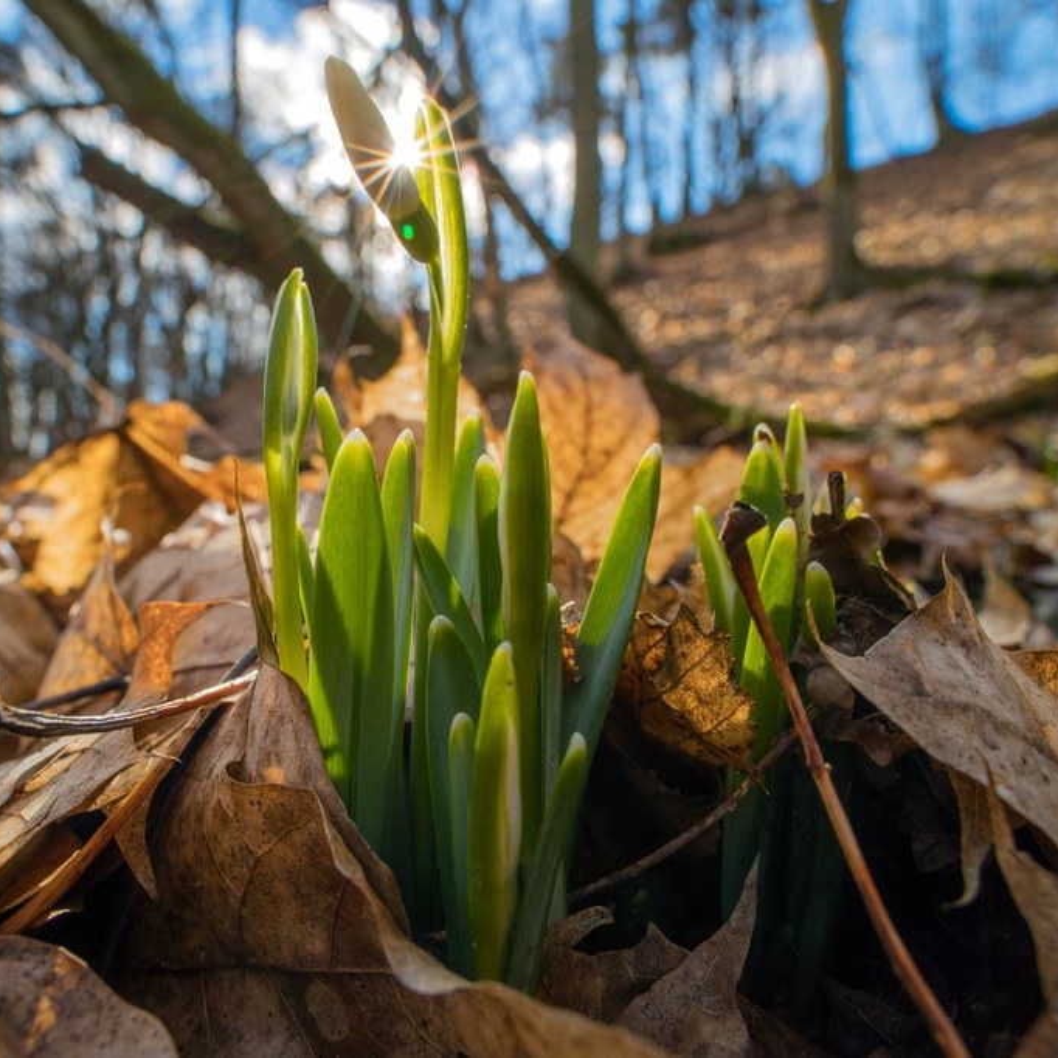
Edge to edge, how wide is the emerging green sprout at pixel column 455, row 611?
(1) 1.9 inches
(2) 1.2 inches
(1)
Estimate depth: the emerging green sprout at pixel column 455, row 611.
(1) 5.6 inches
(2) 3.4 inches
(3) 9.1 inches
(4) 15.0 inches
(1)
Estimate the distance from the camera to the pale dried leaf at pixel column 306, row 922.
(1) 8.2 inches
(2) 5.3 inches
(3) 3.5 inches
(2)
